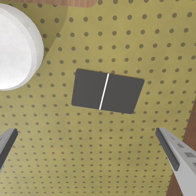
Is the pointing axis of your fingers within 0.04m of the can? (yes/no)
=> no
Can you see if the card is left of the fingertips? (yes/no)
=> no
